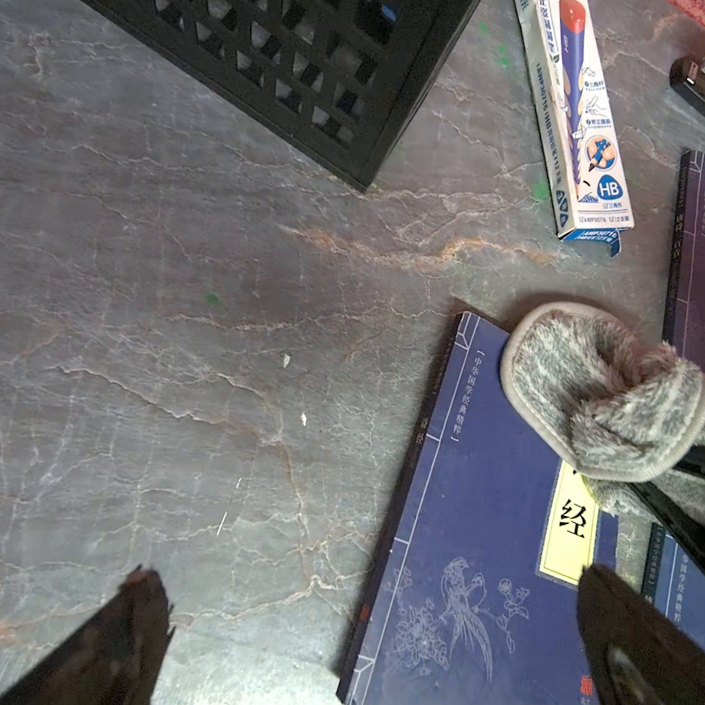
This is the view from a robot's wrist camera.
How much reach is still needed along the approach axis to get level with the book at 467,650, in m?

0.061

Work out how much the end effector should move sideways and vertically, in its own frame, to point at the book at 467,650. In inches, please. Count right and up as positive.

(+1.8, -5.2)

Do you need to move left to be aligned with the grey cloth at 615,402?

No

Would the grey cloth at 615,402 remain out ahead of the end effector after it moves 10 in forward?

No

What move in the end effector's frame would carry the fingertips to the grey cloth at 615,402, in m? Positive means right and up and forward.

(+0.123, -0.029, +0.116)

